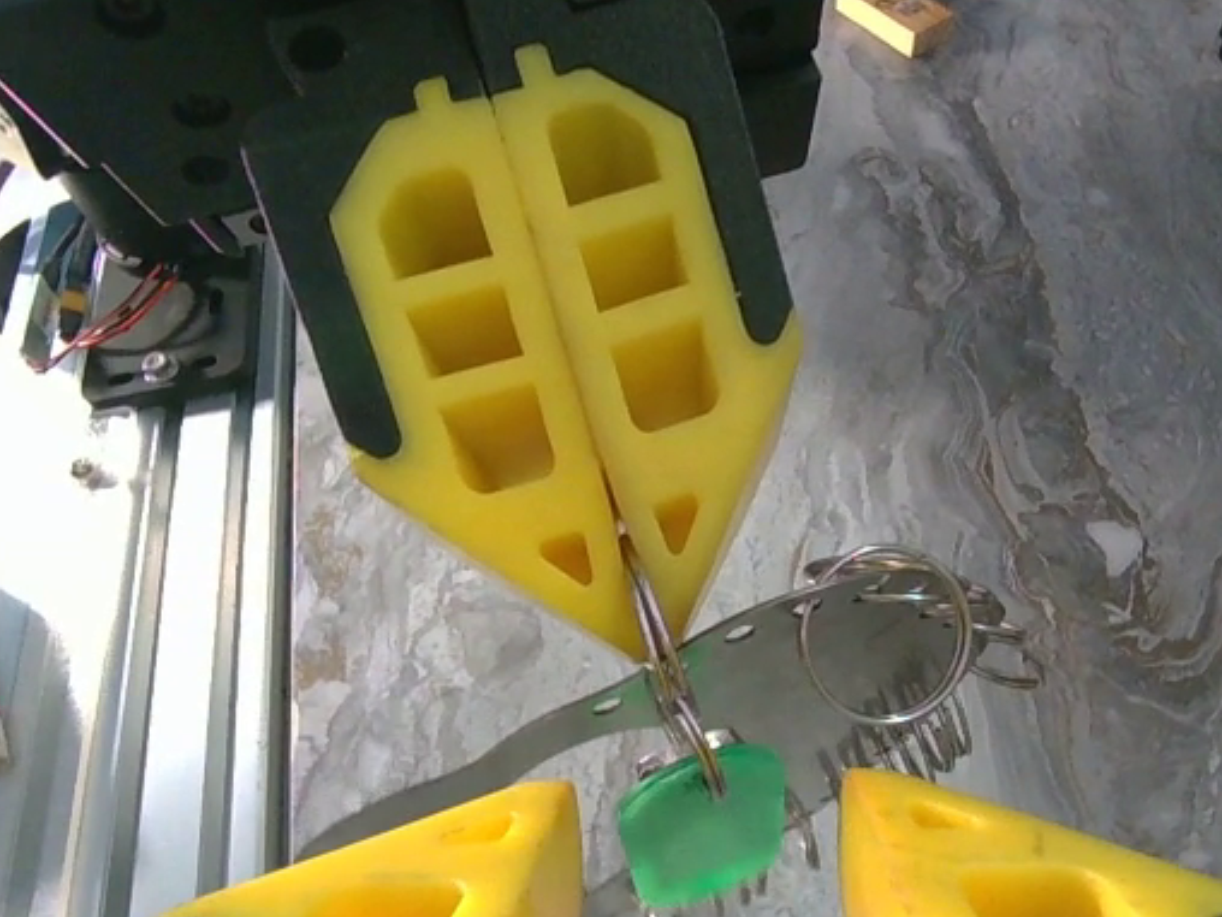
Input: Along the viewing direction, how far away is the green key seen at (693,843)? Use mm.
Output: 110
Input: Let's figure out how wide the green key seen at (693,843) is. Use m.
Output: 0.020
